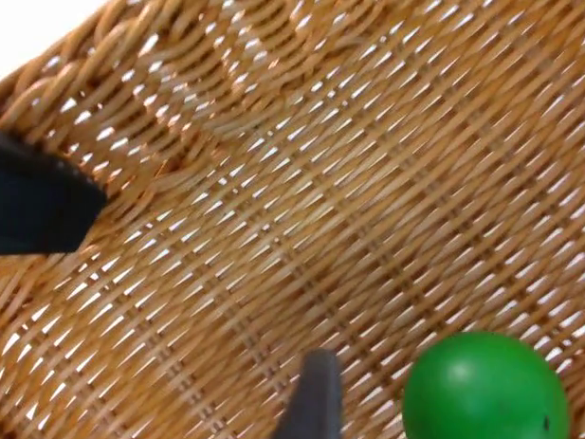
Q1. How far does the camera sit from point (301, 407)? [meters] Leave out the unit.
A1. 0.092

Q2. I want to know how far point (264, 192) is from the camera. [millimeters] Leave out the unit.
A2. 218

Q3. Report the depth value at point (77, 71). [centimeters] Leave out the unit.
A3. 16.4

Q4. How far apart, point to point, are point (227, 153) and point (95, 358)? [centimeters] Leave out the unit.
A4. 9.0

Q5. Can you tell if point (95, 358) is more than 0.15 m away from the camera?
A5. yes

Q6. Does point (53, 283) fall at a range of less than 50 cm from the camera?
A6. yes

